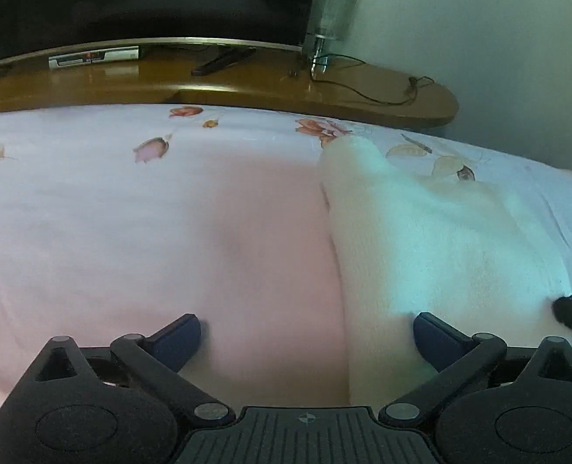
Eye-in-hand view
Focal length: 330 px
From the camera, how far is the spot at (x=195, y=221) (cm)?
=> 20.0 cm
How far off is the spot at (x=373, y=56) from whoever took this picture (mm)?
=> 900 mm
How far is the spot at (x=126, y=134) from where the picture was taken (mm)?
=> 268 mm
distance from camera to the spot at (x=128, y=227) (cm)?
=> 18.7 cm
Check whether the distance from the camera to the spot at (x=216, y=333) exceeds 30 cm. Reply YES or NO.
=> NO
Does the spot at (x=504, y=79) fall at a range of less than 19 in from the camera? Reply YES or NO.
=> NO
